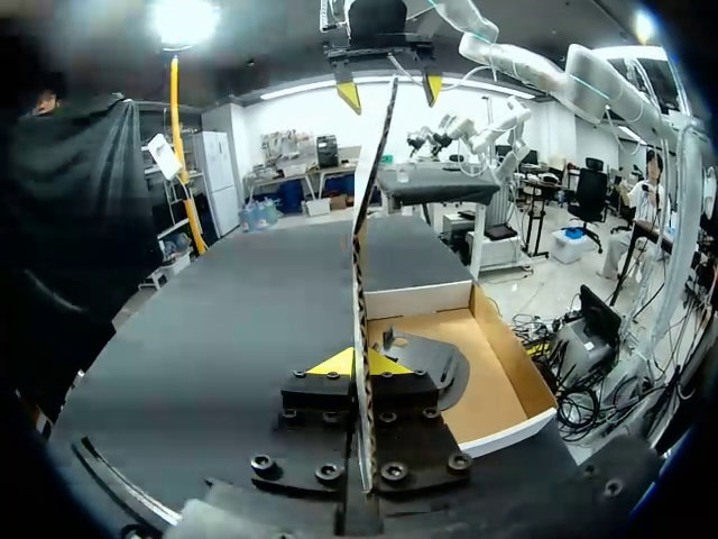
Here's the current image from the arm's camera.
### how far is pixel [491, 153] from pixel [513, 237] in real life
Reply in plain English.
About 0.72 meters apart.

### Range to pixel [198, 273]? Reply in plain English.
It's about 0.49 meters away.

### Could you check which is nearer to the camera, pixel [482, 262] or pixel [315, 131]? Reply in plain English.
Pixel [482, 262], I think.

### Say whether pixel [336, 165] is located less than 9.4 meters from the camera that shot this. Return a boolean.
True

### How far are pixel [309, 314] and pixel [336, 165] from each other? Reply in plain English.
It comes to 4.35 meters.

